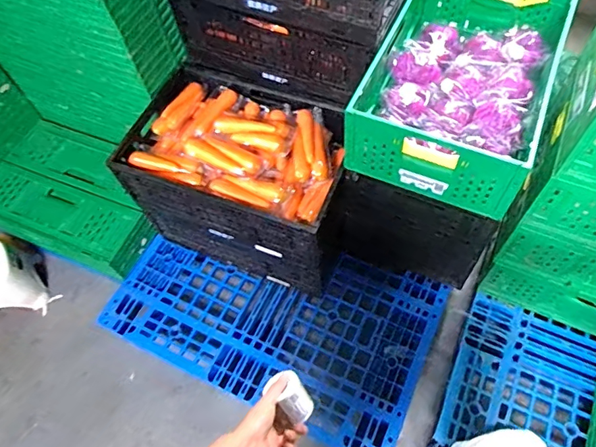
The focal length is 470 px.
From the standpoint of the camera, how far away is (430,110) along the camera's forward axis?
3.620 feet

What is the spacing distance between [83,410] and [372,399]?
0.873 metres

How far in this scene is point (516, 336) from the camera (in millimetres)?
1378

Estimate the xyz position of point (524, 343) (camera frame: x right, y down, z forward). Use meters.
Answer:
(0.679, 0.357, 1.372)

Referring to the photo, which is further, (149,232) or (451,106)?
(149,232)

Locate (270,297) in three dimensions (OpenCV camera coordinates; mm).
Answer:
(-85, 236, 1513)

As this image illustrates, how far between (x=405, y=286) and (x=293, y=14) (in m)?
0.877

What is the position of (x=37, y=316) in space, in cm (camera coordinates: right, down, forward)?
(-85.2, 30.3, 160.5)

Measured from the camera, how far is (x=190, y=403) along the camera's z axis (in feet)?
4.919

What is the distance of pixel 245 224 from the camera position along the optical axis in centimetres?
121.6

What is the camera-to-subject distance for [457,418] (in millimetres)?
1290

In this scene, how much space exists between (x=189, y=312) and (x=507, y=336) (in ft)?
3.203

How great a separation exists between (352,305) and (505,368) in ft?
1.579

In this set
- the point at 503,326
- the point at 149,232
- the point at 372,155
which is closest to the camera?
the point at 372,155

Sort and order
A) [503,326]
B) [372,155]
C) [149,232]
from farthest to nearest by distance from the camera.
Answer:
[149,232] → [503,326] → [372,155]

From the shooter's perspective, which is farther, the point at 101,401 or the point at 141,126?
the point at 101,401

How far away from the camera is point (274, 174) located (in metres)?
1.237

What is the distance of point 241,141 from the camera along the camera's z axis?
4.140 ft

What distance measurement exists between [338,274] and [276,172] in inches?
18.09

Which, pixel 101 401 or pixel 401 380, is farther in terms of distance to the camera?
pixel 101 401

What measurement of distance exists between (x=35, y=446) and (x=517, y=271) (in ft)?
4.815

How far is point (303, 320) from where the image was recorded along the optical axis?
1485 mm

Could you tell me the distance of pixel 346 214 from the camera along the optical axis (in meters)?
1.306
